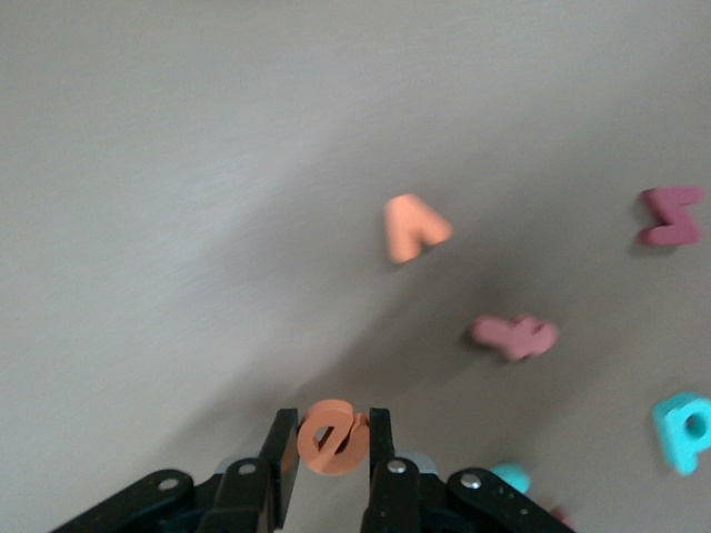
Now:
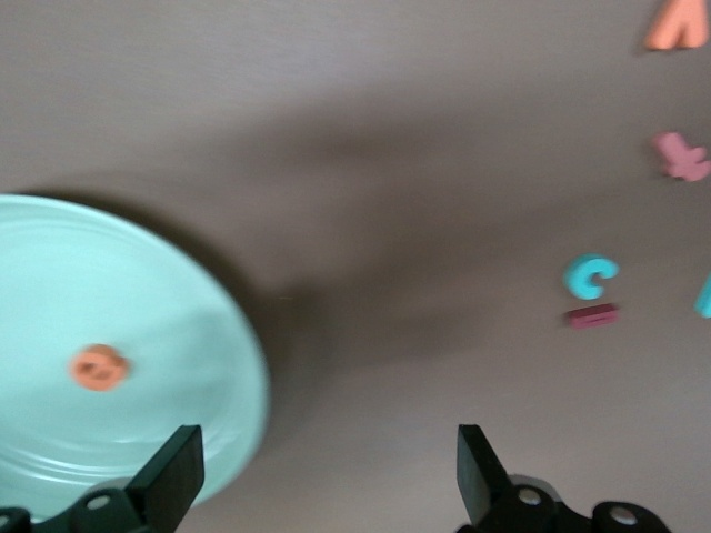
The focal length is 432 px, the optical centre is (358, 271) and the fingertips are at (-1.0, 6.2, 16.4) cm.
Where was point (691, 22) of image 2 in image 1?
[424, 226]
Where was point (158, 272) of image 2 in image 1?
out of view
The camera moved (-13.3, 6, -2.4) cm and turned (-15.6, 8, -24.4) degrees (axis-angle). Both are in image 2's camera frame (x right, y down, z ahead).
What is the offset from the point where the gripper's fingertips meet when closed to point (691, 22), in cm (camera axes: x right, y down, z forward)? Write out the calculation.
Same point in image 1: (424, 226)
Lens distortion: small
With the camera's turn undone = (424, 226) rotated by (15.6, -8, 24.4) degrees = (405, 126)
Parallax in x = 405 - 691 = -286 px
Pixels from centre = 405 - 358 = 47 px
Depth = (focal length * move right - pixels from centre * move ahead) / parallax = (432 * (-13.3) - 47 * (-2.4)) / (-286) = (-5745.6 - (-112.8)) / (-286) = -5632.8 / (-286) = 19.7 cm
Right of the camera = (x - centre x) * depth / focal length = (691 - 358) * 19.7 / 432 = 15.2 cm
Down from the camera = (y - centre y) * depth / focal length = (22 - 271) * 19.7 / 432 = -11.4 cm
Offset = (right, down, depth) - fingertips = (15.2, -11.4, 19.7) - (-1.0, 6.2, 16.4) = (16.2, -17.6, 3.3) cm
Between the fingers? no
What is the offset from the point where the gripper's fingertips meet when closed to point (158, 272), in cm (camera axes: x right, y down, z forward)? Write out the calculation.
Same point in image 1: out of view, so can't triangulate
Estimated depth ~ 21.0 cm
Right of the camera = (x - centre x) * depth / focal length = (158 - 358) * 21.0 / 432 = -9.7 cm
Down from the camera = (y - centre y) * depth / focal length = (272 - 271) * 21.0 / 432 = 0.0 cm
Offset = (right, down, depth) - fingertips = (-9.7, 0.0, 21.0) - (-1.0, 6.2, 16.4) = (-8.7, -6.2, 4.6) cm
Between the fingers? no
